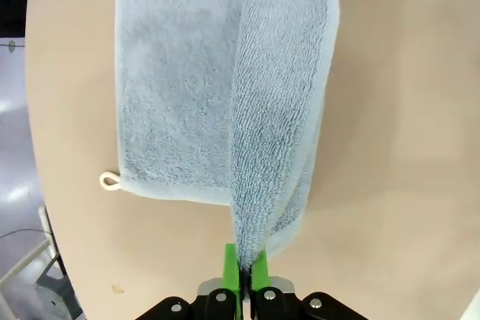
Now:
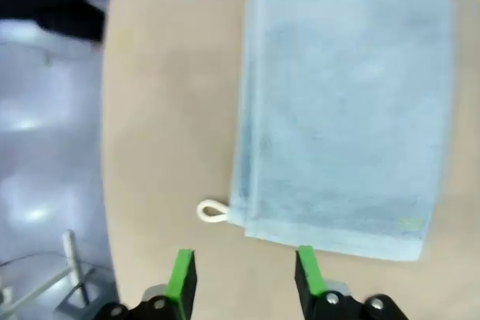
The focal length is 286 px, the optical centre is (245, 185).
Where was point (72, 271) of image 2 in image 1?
[50, 244]
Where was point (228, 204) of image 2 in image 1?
[119, 174]
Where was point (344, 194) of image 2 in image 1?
[207, 162]
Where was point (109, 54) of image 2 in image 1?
[29, 57]
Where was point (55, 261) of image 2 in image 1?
[34, 236]
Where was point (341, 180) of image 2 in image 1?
[203, 150]
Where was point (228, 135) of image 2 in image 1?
[112, 117]
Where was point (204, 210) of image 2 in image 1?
[104, 180]
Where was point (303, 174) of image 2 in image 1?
[170, 146]
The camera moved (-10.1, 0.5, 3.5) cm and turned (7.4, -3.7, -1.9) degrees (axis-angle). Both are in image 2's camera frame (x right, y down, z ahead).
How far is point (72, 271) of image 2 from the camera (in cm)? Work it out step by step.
In image 1: (50, 244)
Lens distortion: too large to triangulate
Depth ~ 160.5 cm
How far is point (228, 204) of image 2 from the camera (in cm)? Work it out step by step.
In image 1: (119, 174)
Lens distortion: too large to triangulate
Depth ~ 26.0 cm
